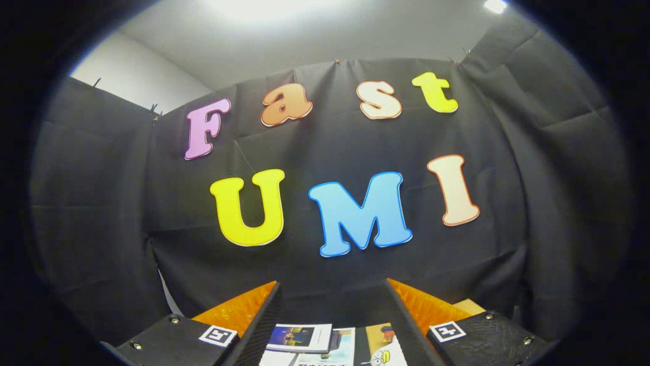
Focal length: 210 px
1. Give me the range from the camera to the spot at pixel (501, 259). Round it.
It's about 59 cm away.
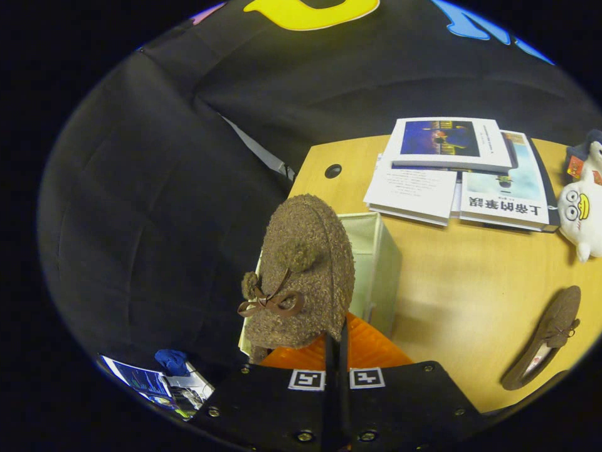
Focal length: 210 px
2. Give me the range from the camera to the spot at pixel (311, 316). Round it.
It's about 11 cm away.
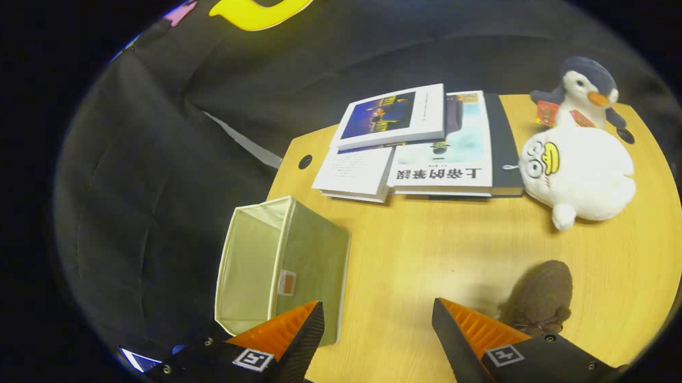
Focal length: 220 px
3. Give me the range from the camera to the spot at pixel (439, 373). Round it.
It's about 20 cm away.
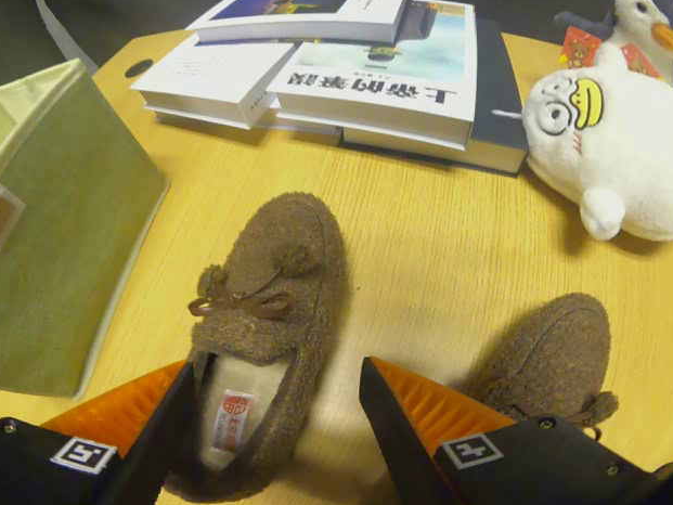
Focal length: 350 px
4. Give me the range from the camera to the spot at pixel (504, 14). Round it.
It's about 39 cm away.
